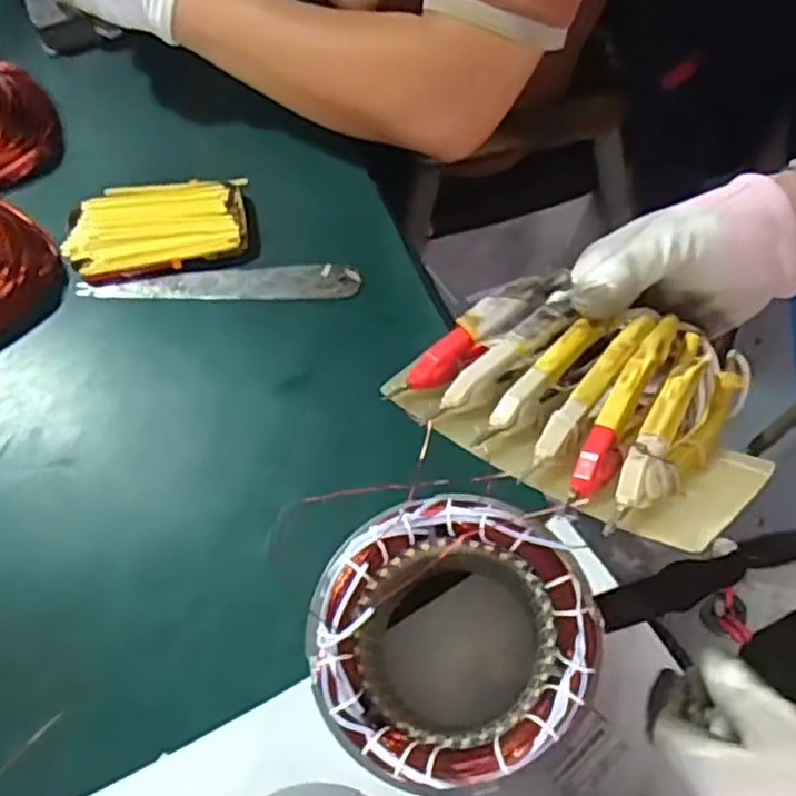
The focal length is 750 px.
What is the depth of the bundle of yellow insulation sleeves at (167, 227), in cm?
62.5
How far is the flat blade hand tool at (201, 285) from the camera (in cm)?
62.0
